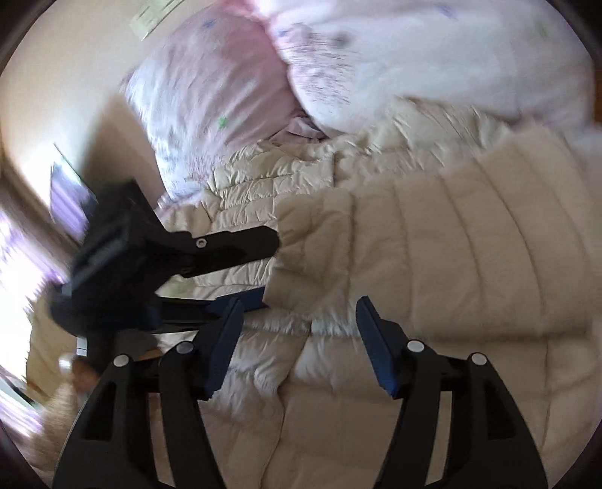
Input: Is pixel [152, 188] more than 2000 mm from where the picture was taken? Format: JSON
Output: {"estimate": false}
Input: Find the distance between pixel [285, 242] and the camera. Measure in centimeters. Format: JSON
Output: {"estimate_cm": 17.4}
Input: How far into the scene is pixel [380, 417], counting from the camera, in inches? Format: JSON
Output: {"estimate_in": 4.1}
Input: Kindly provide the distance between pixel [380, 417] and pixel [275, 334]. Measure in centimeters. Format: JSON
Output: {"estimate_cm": 10.1}
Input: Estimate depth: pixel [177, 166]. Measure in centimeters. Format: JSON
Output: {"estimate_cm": 44.1}
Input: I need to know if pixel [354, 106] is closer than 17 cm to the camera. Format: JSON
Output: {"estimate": false}
